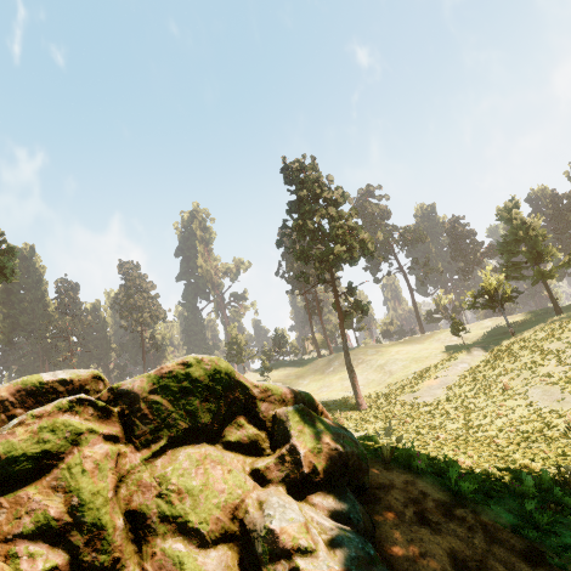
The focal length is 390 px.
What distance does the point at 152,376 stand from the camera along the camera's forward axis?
5.37 m

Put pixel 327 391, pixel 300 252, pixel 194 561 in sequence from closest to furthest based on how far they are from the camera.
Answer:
pixel 194 561 < pixel 300 252 < pixel 327 391

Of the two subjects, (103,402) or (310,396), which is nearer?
(103,402)

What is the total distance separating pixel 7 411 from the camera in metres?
5.15

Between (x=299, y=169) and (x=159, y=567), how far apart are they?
35.5 meters

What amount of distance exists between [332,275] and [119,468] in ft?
104

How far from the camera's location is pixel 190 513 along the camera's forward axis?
14.9 feet

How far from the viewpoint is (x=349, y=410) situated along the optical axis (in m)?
32.3

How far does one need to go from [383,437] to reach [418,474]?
13.8 meters

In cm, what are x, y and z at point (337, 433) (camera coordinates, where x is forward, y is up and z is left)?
(623, -247, -86)

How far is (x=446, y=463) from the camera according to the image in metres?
9.07

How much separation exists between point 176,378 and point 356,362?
46.1 meters

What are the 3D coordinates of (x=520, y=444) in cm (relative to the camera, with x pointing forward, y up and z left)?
(1675, -715, -1051)

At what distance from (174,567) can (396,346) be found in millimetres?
51078

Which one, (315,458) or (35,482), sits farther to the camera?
(315,458)

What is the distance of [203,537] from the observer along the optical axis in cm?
444

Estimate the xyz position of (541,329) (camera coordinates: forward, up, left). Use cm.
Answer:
(3242, -389, -2154)

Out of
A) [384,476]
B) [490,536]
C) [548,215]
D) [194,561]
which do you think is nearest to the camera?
[194,561]

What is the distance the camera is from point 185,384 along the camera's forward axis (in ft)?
17.7

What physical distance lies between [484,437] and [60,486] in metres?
19.9

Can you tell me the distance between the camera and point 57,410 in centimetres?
468

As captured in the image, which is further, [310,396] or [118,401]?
[310,396]

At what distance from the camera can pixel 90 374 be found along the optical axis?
571cm
